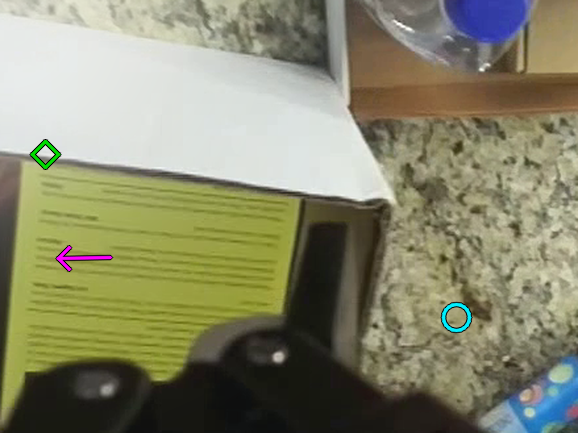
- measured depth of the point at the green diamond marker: 278 millimetres.
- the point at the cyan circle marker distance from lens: 592 millimetres.
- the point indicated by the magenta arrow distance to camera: 511 millimetres.
